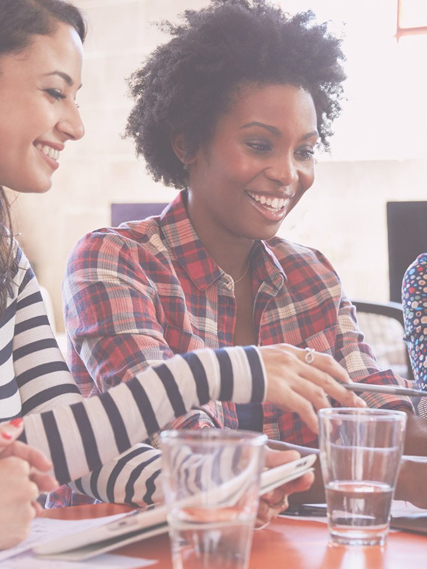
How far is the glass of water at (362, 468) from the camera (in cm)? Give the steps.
Edge pixels: (362, 408), (362, 545)
True size ~ 11.9 cm
Size in the image = 545 - 408 = 137 px
Focal length ~ 990 px
Distance = focal length * true size / size in the image = 990 * 11.9 / 137 = 86.0 cm
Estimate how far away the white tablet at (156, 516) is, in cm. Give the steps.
Edge pixels: (42, 558), (312, 468)
True size ~ 22.9 cm
Size in the image = sqrt((312 - 42)**2 + (558 - 468)**2) = 285 px
Distance = focal length * true size / size in the image = 990 * 22.9 / 285 = 79.5 cm
